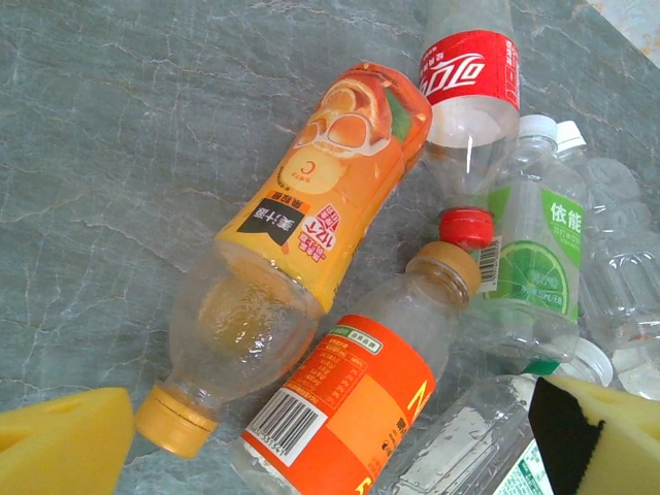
- the orange-juice bottle at <310, 217> offset left or right (cm): 0.9 left
- the green-label bottle at <531, 249> lateral displacement (cm): 11.3 right
- fingertips to the orange-labelled bottle at <356, 414> (cm): 8.0
- offset from gripper axis to the red cola-label bottle at <469, 67> (cm): 8.0 right, then 6.5 up
